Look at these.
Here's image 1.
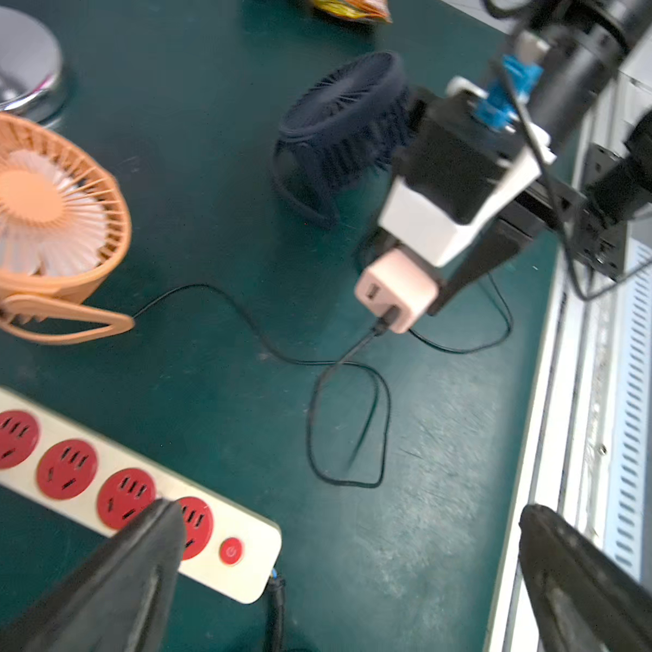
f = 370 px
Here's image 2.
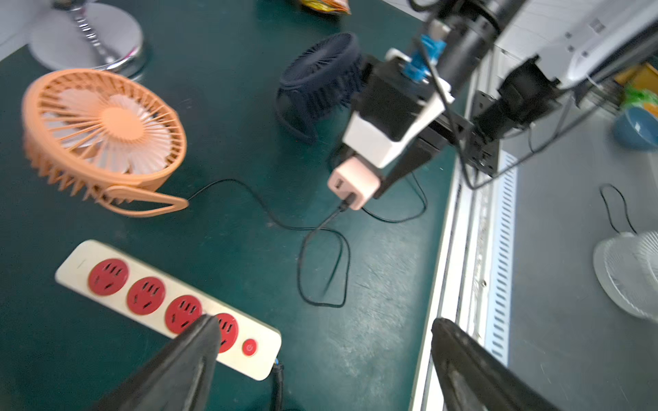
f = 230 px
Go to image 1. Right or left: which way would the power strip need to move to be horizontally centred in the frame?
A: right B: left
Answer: A
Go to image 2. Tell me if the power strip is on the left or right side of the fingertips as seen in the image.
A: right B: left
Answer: B
